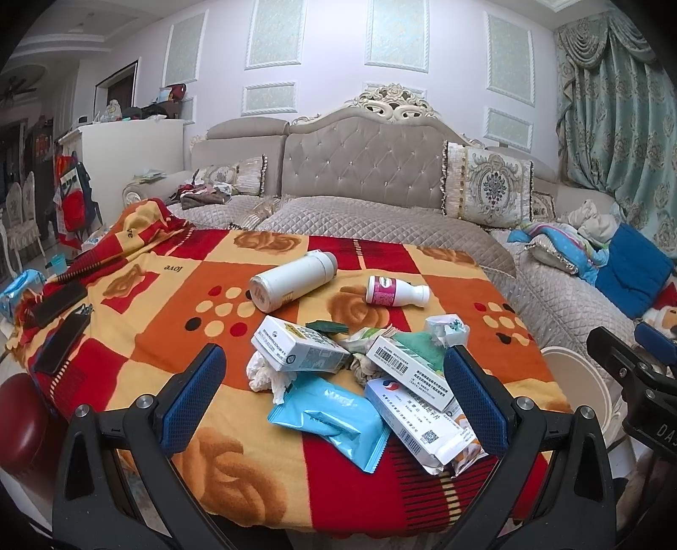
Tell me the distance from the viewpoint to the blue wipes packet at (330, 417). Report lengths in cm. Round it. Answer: 23
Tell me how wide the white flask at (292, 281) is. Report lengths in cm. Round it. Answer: 6
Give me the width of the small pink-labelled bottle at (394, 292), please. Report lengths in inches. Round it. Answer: 2
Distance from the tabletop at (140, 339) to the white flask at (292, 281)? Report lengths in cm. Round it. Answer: 28
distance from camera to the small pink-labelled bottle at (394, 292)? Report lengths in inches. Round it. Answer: 17
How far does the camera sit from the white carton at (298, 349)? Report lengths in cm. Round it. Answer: 23
